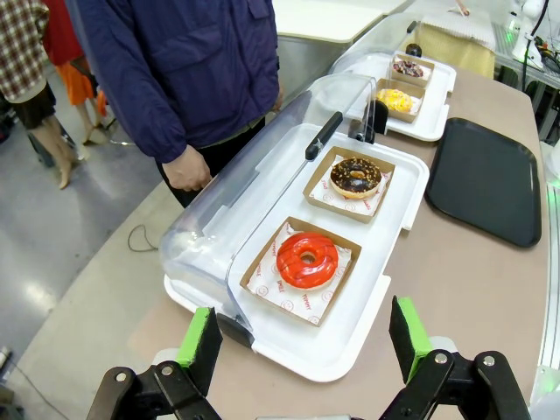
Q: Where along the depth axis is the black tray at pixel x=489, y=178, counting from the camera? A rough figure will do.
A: 58 cm
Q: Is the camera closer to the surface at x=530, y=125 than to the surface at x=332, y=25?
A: yes
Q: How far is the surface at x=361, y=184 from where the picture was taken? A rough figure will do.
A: 55 cm
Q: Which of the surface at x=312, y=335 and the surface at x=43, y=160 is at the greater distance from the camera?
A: the surface at x=43, y=160
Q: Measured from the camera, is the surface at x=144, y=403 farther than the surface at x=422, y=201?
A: no
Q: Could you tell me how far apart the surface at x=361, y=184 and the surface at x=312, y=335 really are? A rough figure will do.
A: 28 cm
